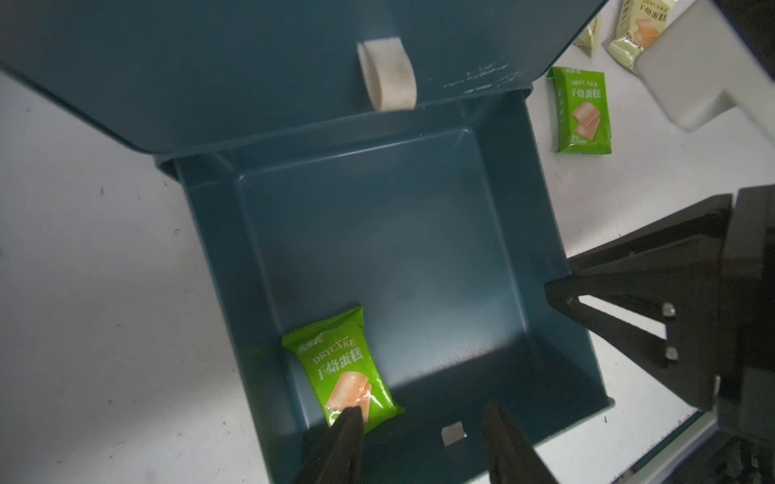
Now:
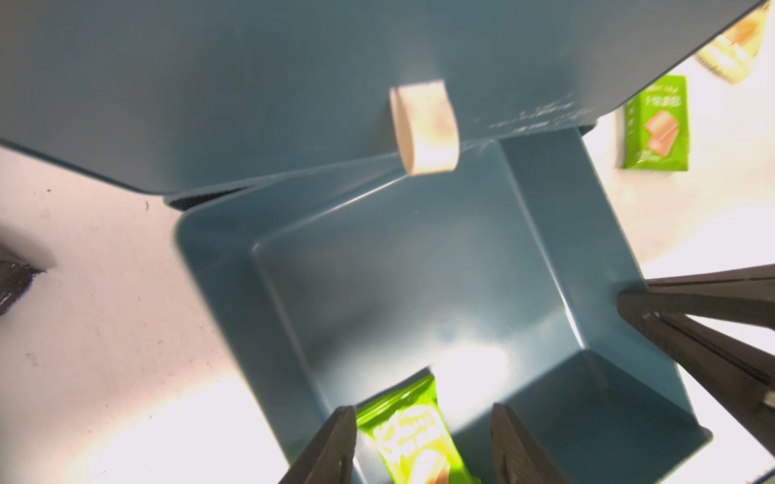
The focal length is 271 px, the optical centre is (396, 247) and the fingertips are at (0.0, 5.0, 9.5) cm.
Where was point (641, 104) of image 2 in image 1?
[568, 95]
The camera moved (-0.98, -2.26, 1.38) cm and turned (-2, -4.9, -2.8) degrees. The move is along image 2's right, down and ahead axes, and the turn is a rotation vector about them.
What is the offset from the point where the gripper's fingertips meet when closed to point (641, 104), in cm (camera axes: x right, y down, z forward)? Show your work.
In image 1: (568, 95)
Lens distortion: small
Corrected for the turn = (568, 95) rotated by (2, 4.9, 2.8) degrees = (615, 82)
Disparity in x = 615 - 641 = -26 px
Pixels from centre = 615 - 396 = 219 px
Depth = (focal length * move right - pixels from centre * move ahead) / disparity = (271 * (-0.98) - 219 * 1.38) / (-26) = (-265.58 - 302.22) / (-26) = -567.8 / (-26) = 21.8 cm
Right of the camera ≈ 19.7 cm
Down from the camera ≈ -10.9 cm
Offset = (right, down, depth) - fingertips = (19.7, -10.9, 21.8) - (0.0, 5.0, 9.5) = (19.7, -15.9, 12.3) cm
Is that point where the fingertips would close? no
